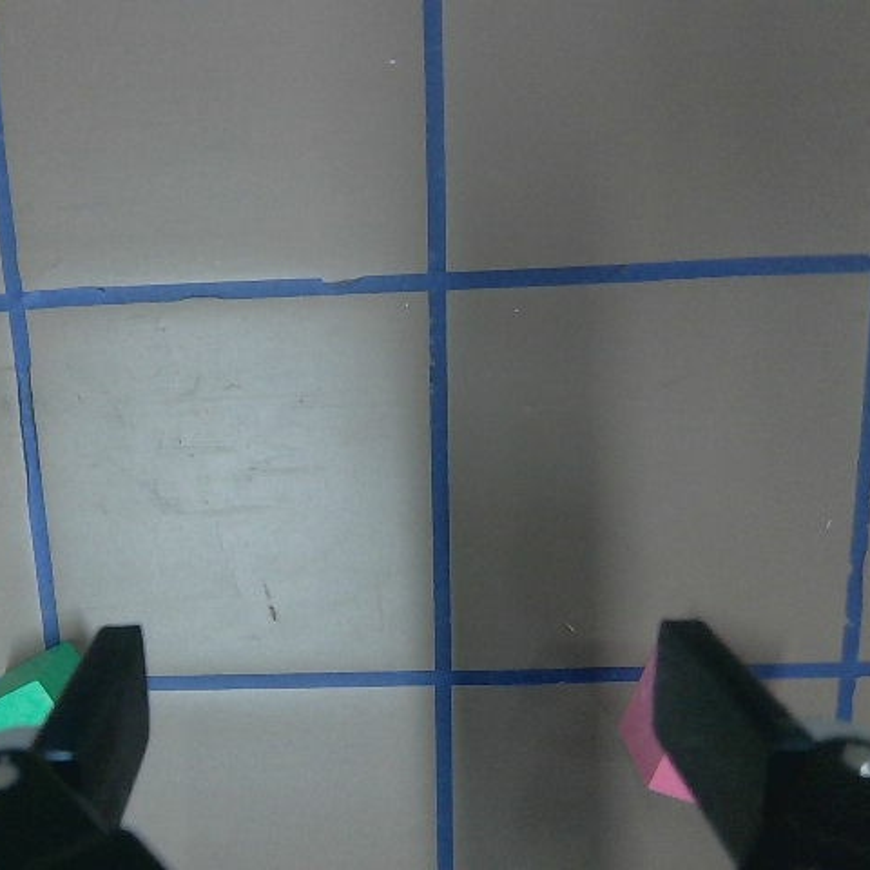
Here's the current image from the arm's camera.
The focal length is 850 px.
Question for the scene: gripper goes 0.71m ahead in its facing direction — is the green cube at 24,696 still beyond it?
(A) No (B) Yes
A
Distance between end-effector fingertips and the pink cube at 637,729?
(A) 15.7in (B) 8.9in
A
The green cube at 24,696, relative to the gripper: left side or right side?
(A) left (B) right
A
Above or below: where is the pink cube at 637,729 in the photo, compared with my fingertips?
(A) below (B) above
A
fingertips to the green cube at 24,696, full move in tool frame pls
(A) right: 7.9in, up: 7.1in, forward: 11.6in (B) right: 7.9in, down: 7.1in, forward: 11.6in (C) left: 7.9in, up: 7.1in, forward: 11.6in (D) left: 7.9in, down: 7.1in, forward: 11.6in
D
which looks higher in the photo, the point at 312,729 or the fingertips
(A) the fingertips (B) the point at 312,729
A
